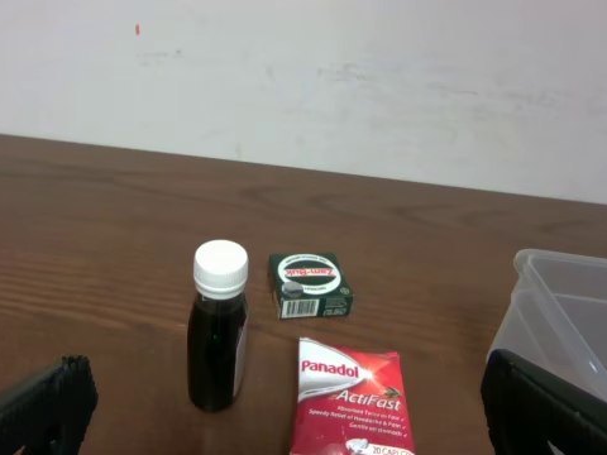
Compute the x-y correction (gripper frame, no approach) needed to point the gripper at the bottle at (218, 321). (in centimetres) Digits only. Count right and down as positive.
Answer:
-3.3, 7.5
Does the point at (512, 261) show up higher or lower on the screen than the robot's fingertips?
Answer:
Higher.
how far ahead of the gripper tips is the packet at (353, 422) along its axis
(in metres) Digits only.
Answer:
0.090
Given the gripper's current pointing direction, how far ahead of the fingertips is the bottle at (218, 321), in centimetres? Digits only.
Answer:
11.2
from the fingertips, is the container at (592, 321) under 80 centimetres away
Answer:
Yes.
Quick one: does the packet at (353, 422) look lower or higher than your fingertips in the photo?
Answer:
Lower.
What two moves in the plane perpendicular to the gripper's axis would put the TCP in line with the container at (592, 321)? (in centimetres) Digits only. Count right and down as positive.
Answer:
24.1, 12.9
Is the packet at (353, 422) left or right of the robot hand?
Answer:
right
